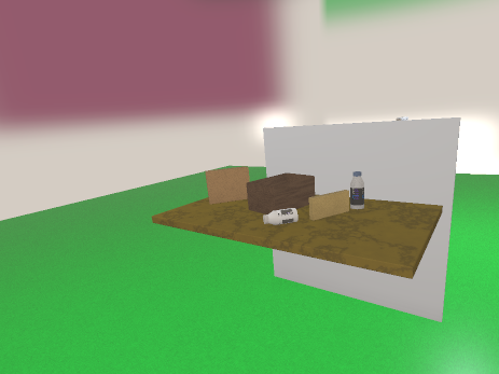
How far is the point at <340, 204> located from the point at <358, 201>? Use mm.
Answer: 84 millimetres
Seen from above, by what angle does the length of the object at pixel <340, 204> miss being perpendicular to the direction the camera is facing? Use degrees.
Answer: 24°
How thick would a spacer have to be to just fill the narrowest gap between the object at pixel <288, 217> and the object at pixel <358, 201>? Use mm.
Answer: 237 millimetres
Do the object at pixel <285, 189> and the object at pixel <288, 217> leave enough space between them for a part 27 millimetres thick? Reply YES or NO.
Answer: YES
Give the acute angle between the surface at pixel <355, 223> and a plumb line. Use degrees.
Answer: 90°
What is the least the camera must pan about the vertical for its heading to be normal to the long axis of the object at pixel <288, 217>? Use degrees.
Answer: 11°
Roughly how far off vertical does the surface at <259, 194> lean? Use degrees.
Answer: 0°
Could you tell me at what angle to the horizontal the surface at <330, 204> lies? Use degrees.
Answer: 90°
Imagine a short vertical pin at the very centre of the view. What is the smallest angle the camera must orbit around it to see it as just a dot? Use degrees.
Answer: 78°
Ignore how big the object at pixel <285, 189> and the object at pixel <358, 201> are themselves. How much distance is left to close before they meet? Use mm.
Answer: 155 millimetres
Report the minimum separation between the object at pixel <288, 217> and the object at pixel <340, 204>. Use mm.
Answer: 51 millimetres
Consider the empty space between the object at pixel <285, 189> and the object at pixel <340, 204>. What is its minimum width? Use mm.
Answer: 119 millimetres
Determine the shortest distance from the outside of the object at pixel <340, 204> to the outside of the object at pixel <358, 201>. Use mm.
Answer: 30 millimetres
